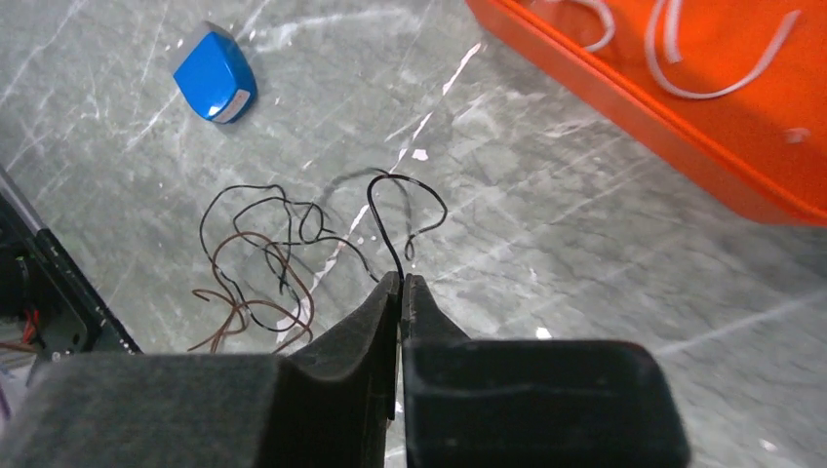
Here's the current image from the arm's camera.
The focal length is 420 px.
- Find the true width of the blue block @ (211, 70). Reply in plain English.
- The span of the blue block @ (211, 70) from edge to edge is 4.5 cm.
